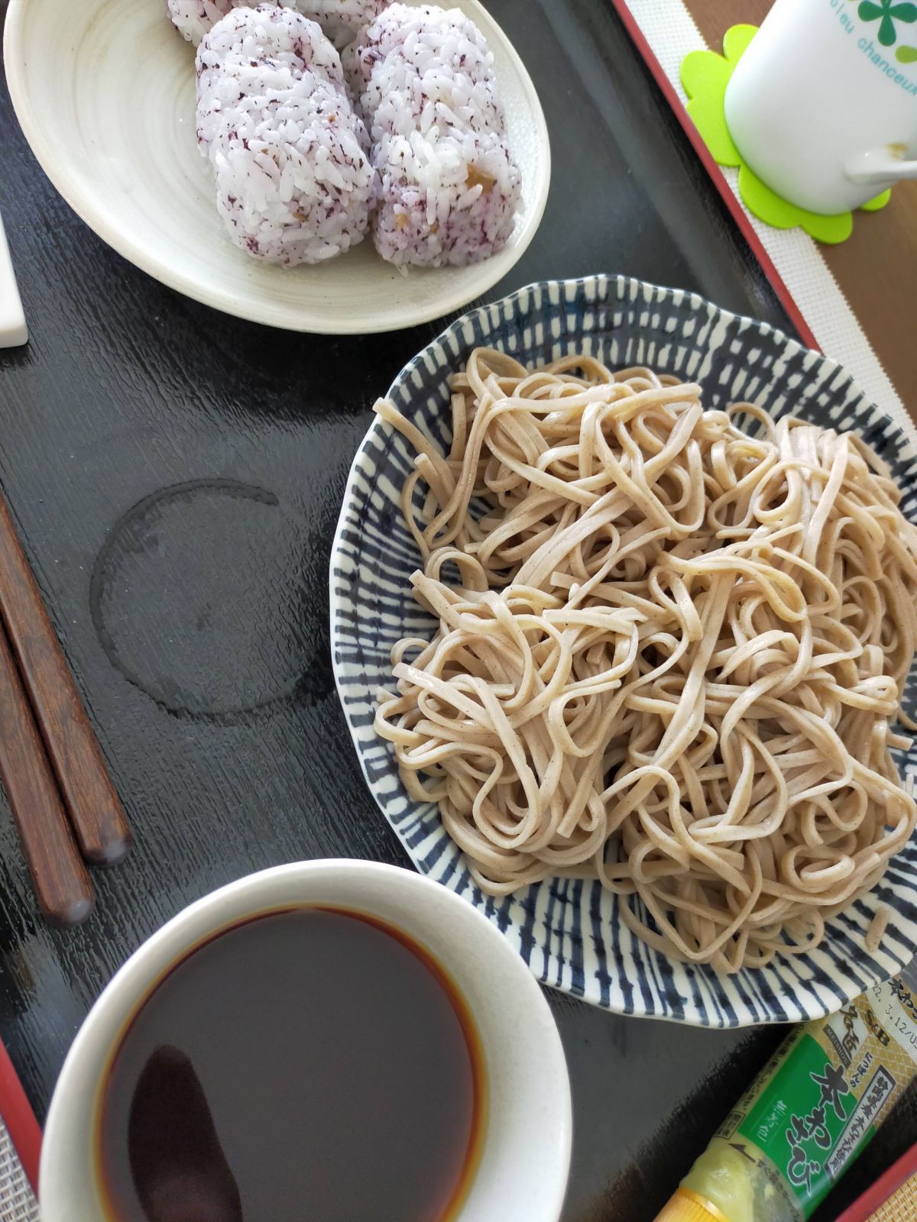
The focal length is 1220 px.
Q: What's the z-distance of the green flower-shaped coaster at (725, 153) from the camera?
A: Roughly 45.1 centimeters
